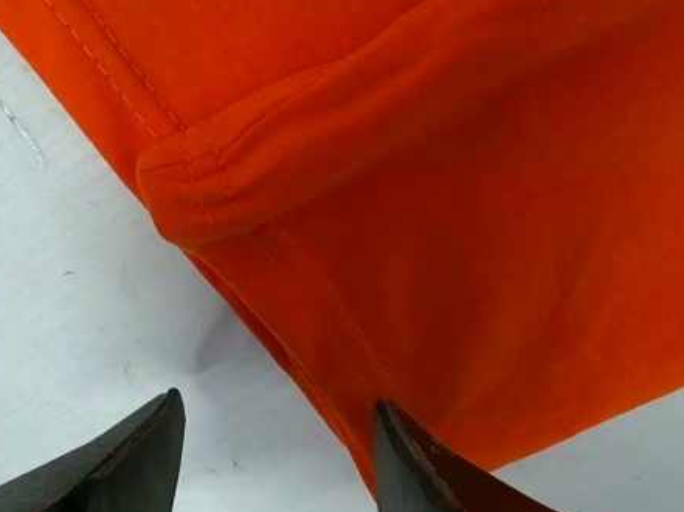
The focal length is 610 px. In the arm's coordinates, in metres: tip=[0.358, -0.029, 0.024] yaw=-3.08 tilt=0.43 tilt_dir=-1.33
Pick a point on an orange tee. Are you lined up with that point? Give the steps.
Orange tee: at (490, 196)
Going straight down, the gripper lands at: (282, 381)
Offset right in the image ≈ 0.045 m
Offset up in the image ≈ 0.052 m
Image right, in the arm's axes = (cos(yaw), sin(yaw)) = (cos(-3.08), sin(-3.08)) = (-0.998, -0.062)
Image up, in the arm's axes = (-sin(yaw), cos(yaw)) = (0.062, -0.998)
Move = offset right × image right + offset up × image up = 0.045 × (-0.998, -0.062) + 0.052 × (0.062, -0.998) = (-0.042, -0.055) m
Target = tip + move = (0.358, -0.029) + (-0.042, -0.055) = (0.316, -0.084) m
Length of the move = √((-0.042)² + (-0.055)²) = 0.069 m
Lined up (within 0.02 m)? 0.069 ≥ 0.02, so no
